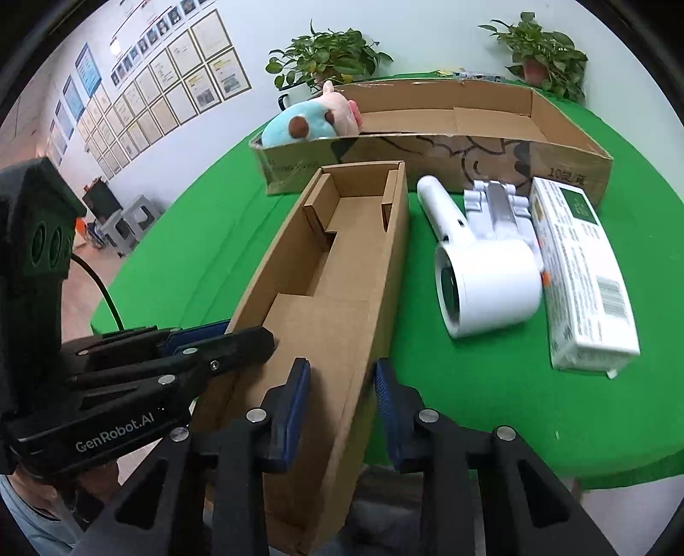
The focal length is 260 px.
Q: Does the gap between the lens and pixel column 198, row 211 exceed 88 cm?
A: nope
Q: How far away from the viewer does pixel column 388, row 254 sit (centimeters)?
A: 15.5 cm
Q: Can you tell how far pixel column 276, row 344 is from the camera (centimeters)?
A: 15.6 cm
